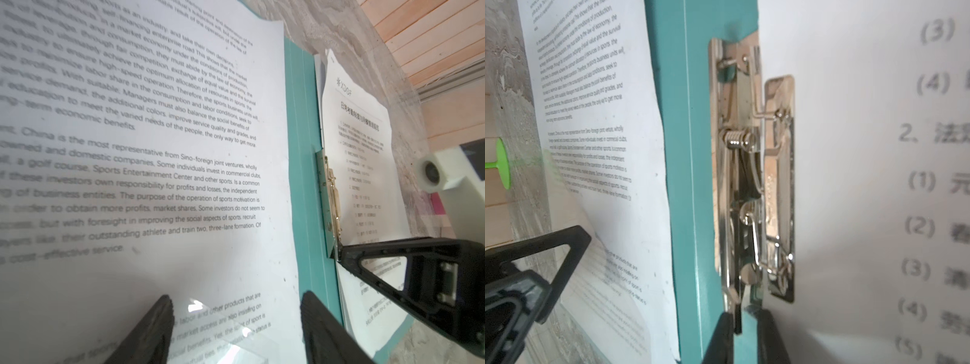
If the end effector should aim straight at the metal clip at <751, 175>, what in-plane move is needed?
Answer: Right by 0.4 cm / up by 4.8 cm
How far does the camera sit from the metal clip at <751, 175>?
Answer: 9.0 cm
